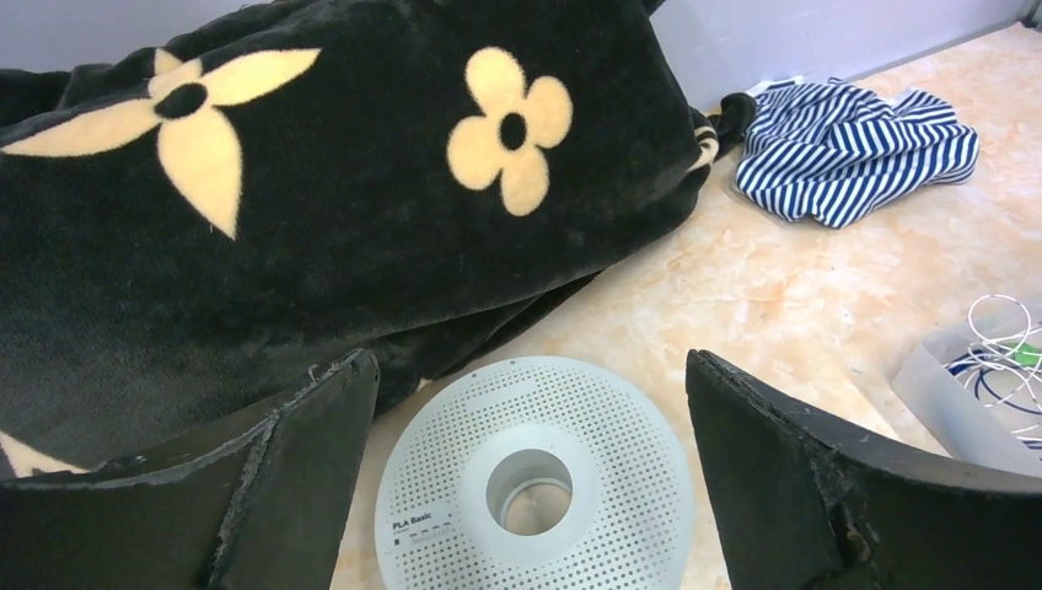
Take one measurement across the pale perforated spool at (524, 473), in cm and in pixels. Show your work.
Real span ~ 19.6 cm
Edges: (385, 473), (688, 473)
Span in pixels = 688 - 385 = 303 px
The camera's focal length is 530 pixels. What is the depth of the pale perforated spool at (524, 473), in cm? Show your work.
Depth = focal length * real span / span in pixels = 530 * 19.6 / 303 = 34.3 cm
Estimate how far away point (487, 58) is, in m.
0.356
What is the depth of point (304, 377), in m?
0.300
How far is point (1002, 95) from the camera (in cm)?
60.0
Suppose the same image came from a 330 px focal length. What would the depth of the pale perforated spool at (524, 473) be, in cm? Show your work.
Depth = focal length * real span / span in pixels = 330 * 19.6 / 303 = 21.3 cm
